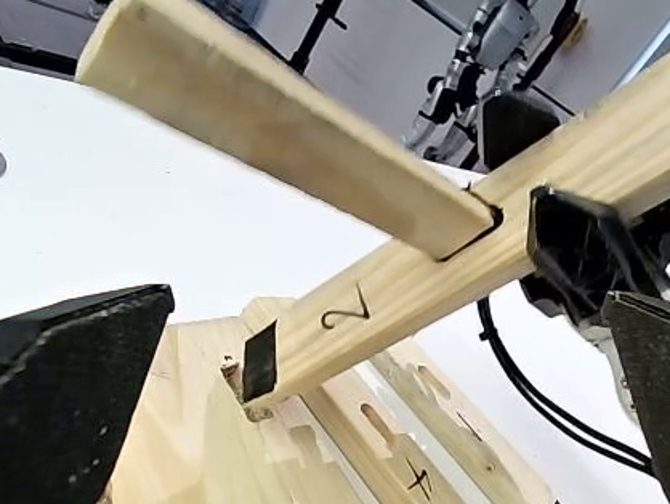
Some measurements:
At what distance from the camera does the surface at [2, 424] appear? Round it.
The camera is 6 centimetres from the surface at [2, 424].
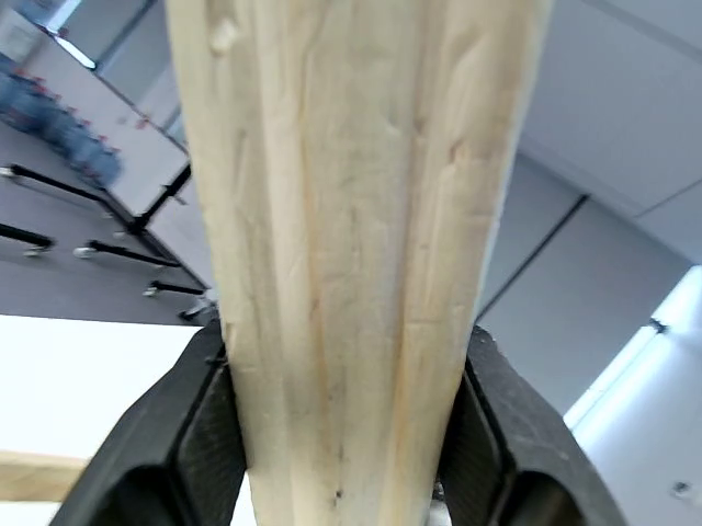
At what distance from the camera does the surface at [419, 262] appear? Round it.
The camera is 5 centimetres from the surface at [419, 262].
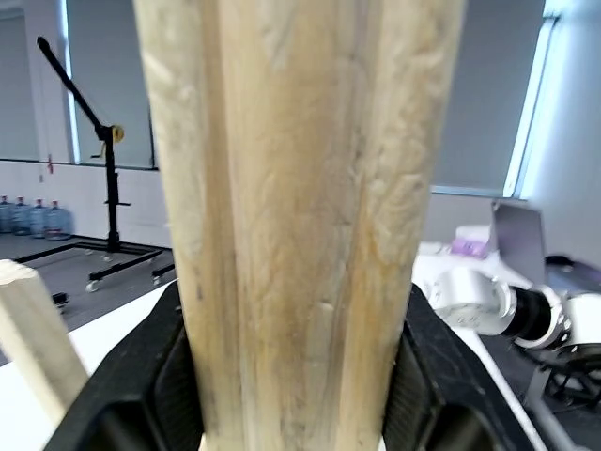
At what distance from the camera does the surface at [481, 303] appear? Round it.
The camera is 33 centimetres from the surface at [481, 303].
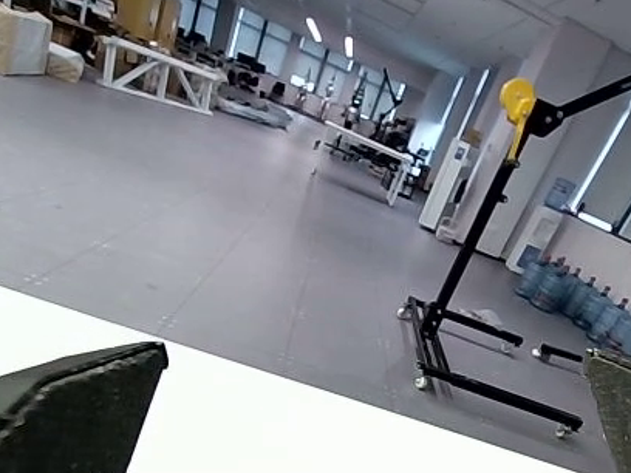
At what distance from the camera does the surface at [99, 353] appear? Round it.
The camera is 8 centimetres from the surface at [99, 353].
